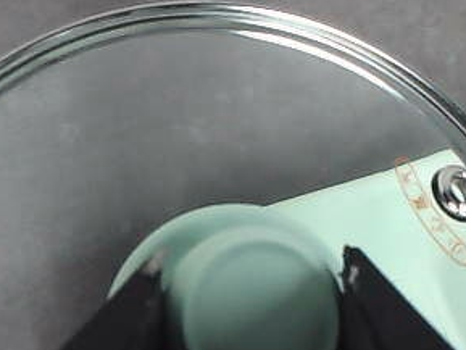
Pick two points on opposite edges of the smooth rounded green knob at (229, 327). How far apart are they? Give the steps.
Actual size: about 2.4 cm
Edges: (168, 327), (337, 327)
Size in pixels = 337 - 168 = 169 px
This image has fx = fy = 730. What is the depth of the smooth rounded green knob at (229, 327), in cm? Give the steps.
Distance from the camera = focal length * actual size / size in pixels = 730 * 2.4 / 169 = 10.4 cm
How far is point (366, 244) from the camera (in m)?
0.308
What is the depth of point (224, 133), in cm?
40.4
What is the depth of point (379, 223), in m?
0.307
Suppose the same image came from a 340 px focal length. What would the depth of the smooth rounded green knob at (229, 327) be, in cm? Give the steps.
Distance from the camera = focal length * actual size / size in pixels = 340 * 2.4 / 169 = 4.8 cm
